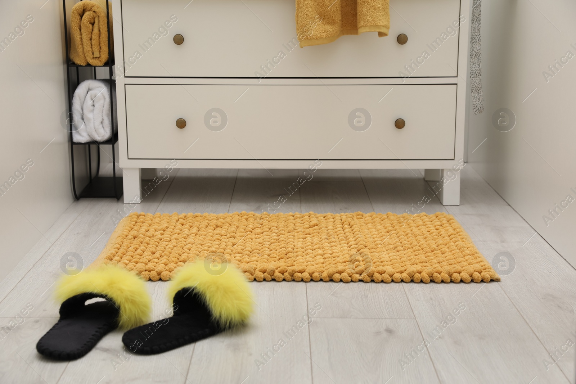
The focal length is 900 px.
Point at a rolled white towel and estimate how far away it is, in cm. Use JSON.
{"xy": [91, 112], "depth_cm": 212.9}
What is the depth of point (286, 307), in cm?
158.3
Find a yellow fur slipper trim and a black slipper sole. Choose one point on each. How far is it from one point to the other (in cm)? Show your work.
Yellow fur slipper trim: pixel (113, 290), depth ≈ 147.9 cm
Black slipper sole: pixel (174, 327), depth ≈ 147.4 cm
Difference across the image ≈ 11.7 cm
Depth difference = 147.9 − 147.4 = 0.5 cm
Total distance = √(difference across the image² + depth difference²) = √(11.7² + 0.5²) = 11.7 cm
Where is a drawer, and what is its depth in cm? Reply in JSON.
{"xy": [290, 121], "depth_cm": 209.3}
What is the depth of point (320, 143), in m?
2.104
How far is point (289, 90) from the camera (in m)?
2.074
